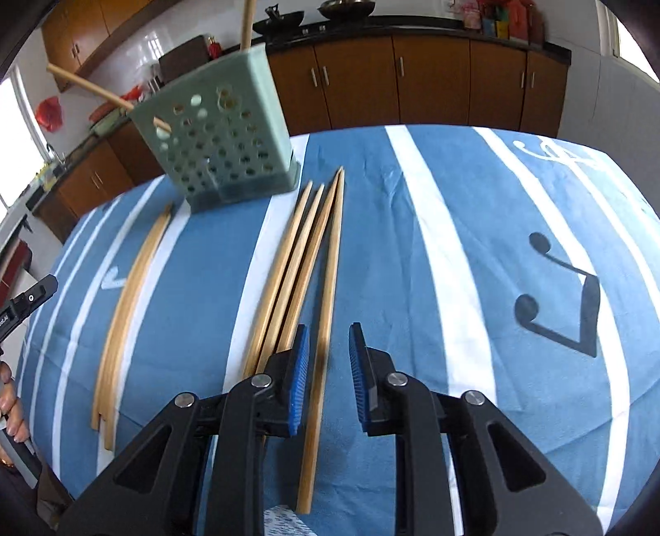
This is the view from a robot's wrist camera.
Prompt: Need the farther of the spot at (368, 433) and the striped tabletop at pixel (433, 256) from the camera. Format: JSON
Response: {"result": "striped tabletop at pixel (433, 256)"}

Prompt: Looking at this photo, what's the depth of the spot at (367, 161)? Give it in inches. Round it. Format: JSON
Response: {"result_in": 10}

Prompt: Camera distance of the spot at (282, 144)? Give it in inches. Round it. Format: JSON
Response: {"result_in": 8}

